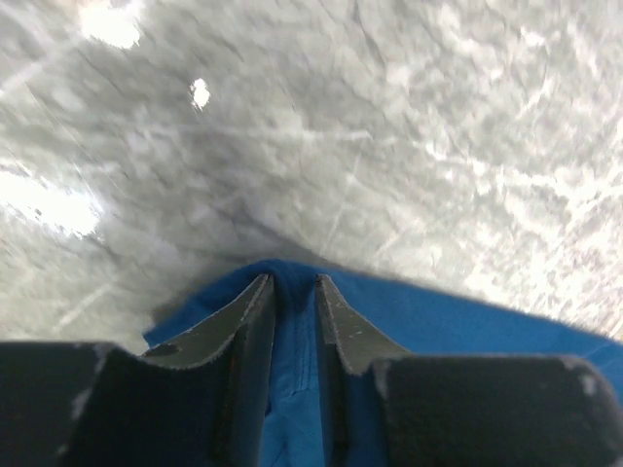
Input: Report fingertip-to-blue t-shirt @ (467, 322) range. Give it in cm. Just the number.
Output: 15
